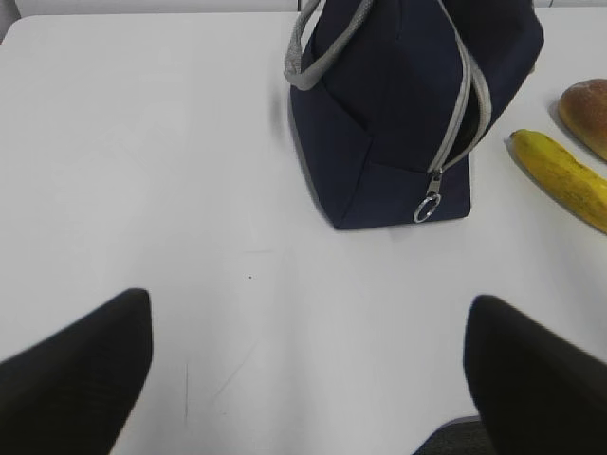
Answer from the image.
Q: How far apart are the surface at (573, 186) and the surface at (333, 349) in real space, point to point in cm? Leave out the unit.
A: 28.9
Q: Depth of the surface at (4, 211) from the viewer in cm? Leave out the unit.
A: 44.6
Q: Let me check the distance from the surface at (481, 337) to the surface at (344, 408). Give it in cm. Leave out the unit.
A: 25.4
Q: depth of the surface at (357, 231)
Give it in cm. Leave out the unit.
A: 44.3
